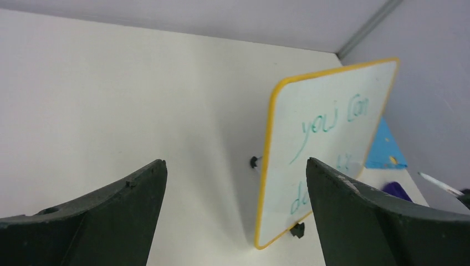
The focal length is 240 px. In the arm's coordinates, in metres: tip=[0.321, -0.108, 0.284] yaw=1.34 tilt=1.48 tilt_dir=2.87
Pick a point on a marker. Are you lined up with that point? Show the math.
Marker: at (449, 189)
Where the gripper would land, going straight down: (167, 239)
Error right in the image ≈ 0.389 m
Error up in the image ≈ 0.062 m
Image right, in the arm's axes = (cos(yaw), sin(yaw)) = (cos(1.34), sin(1.34)) = (0.229, 0.973)
Image up, in the arm's axes = (-sin(yaw), cos(yaw)) = (-0.973, 0.229)
Move = error right × image right + error up × image up = 0.389 × (0.229, 0.973) + 0.062 × (-0.973, 0.229) = (0.029, 0.393) m
Target = tip + move = (0.321, -0.108) + (0.029, 0.393) = (0.350, 0.285) m
Length of the move = √(0.029² + 0.393²) = 0.394 m
Lined up (within 0.02 m)? 0.394 ≥ 0.02, so no
